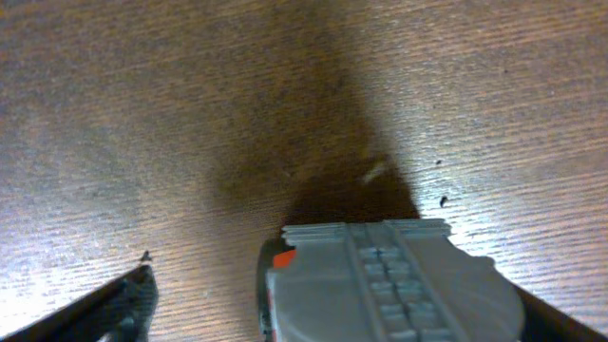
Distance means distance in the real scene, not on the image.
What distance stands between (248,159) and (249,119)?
0.044ft

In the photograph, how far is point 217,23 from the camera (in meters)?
0.091

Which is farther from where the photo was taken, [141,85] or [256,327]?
[256,327]

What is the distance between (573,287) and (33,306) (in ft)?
0.715

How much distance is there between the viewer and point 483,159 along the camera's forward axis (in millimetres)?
106

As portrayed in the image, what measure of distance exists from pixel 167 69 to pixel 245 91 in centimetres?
2.5

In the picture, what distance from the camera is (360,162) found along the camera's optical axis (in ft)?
0.347

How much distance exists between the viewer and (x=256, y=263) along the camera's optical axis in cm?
11.8

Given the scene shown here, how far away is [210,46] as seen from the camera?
0.093 meters

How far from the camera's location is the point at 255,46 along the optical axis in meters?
0.093

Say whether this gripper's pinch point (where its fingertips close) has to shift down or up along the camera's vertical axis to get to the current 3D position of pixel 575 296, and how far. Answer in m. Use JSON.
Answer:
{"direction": "down", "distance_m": 0.018}

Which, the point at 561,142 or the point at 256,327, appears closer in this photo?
the point at 561,142

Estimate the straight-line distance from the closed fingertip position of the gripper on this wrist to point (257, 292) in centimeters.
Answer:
3.5

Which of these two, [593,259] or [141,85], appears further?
[593,259]

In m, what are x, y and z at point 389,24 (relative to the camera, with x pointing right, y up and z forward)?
(0.026, 0.044, 0.092)

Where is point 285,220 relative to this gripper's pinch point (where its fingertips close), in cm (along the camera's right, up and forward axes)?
(-0.6, 1.6, 1.7)

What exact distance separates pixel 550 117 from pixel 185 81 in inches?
4.73

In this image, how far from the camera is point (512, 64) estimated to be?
97mm

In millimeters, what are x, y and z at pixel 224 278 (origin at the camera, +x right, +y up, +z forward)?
(-30, -42, 120)

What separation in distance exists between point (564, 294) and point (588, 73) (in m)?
0.088

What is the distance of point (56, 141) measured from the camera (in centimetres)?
10.1

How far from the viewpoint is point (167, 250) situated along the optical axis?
4.54 inches

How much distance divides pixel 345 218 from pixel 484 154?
0.053 metres

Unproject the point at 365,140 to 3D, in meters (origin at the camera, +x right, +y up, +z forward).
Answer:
(0.021, 0.010, 0.103)

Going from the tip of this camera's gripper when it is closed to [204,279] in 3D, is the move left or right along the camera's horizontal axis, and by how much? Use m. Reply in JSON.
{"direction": "left", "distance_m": 0.037}
